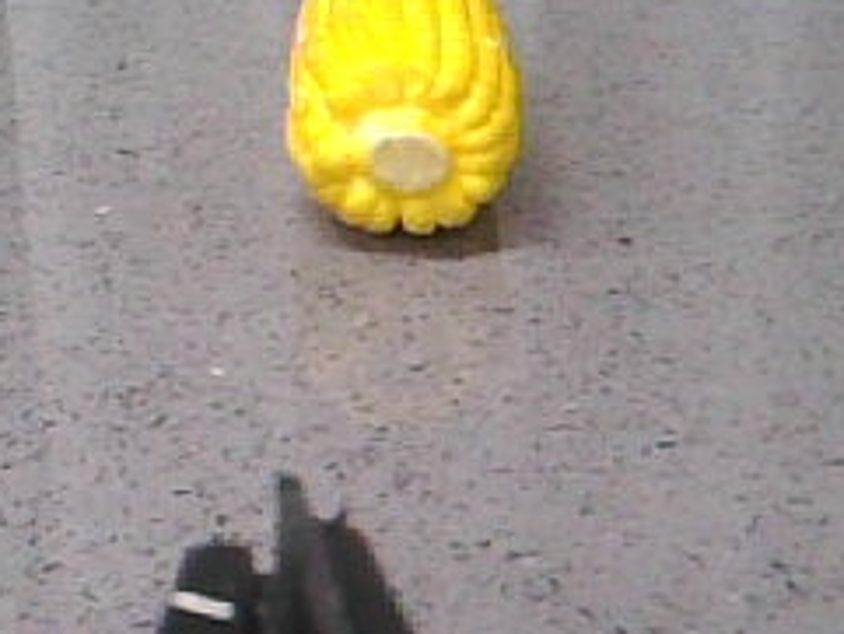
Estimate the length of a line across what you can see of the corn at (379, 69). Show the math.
True size ≈ 5.1 cm
Opposite edges: (288, 66), (519, 76)
Size in pixels = √((519 − 288)² + (76 − 66)²) = 231 px
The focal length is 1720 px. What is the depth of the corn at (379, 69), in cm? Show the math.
Distance = focal length × true size ÷ size in pixels = 1720 × 5.1 ÷ 231 = 38.0 cm
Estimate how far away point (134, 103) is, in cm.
45.8
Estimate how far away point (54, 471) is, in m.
0.300
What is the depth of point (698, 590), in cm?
26.6
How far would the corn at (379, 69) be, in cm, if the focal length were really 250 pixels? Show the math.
Distance = focal length × true size ÷ size in pixels = 250 × 5.1 ÷ 231 = 5.5 cm
